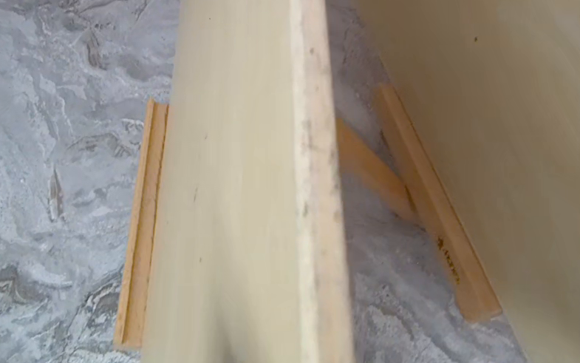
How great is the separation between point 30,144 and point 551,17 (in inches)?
18.55

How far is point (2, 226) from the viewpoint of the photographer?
0.466 metres

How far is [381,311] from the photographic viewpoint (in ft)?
1.303

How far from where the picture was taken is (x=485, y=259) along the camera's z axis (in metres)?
0.349

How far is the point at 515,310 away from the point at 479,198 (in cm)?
7.3

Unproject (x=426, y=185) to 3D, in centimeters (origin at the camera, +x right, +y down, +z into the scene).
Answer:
(10.5, 0.2, 37.5)

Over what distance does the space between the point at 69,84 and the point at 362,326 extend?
0.381 metres

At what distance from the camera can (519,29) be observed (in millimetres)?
303

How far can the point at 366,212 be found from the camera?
0.435 metres

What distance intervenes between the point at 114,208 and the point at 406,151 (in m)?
0.266

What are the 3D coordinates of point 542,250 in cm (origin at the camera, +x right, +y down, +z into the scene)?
(15.8, 4.0, 30.5)

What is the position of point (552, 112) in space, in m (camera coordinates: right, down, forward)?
(0.157, -0.039, 0.288)

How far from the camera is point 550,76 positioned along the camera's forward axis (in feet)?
0.939

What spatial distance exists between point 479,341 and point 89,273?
1.062 ft

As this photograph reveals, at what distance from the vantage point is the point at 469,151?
354 millimetres

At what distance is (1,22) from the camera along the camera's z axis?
1.925ft

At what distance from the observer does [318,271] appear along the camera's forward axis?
0.075 metres
